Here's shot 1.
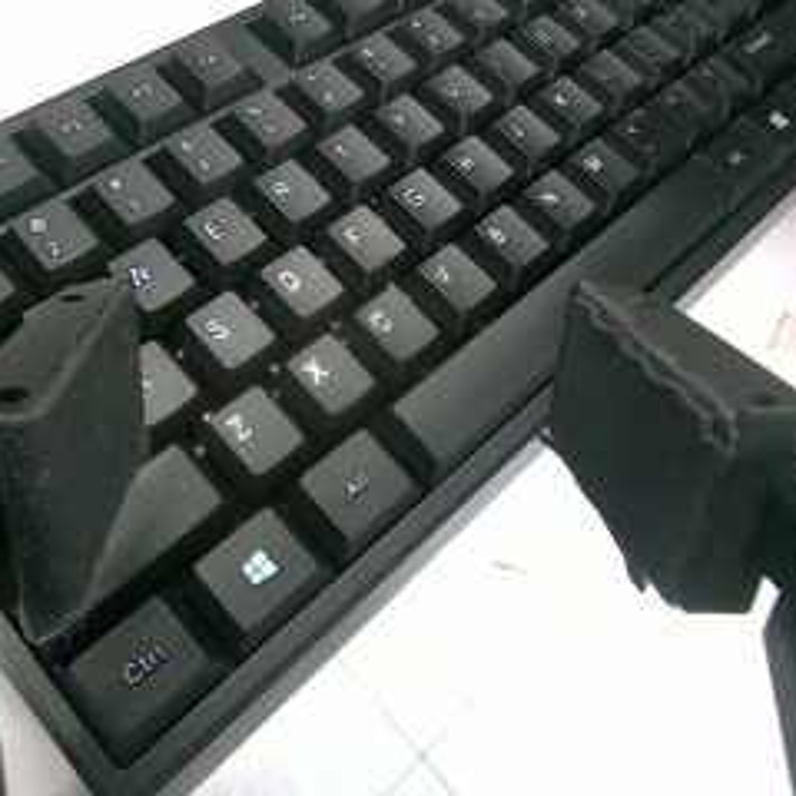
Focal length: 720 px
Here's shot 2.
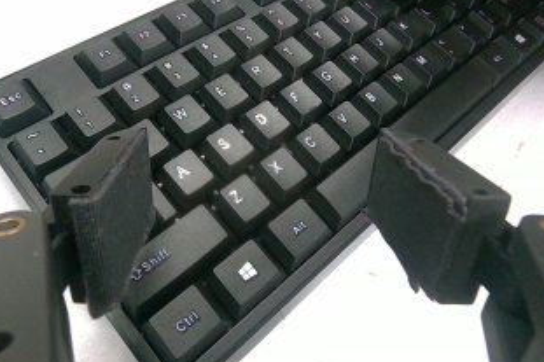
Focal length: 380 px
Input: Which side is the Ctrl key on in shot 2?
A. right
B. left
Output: B
